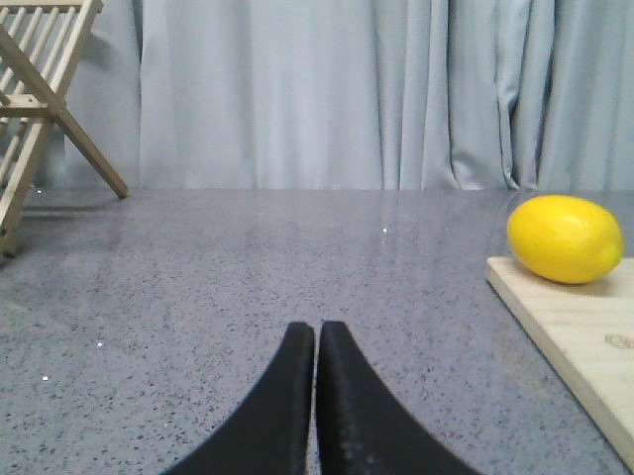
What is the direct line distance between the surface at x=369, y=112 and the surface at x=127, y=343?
approx. 50.7 centimetres
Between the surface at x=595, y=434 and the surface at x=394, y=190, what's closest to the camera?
the surface at x=595, y=434
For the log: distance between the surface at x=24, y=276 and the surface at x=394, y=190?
approx. 49.8 centimetres
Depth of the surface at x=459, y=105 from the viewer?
approx. 72.1 centimetres
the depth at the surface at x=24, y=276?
approx. 44.2 centimetres
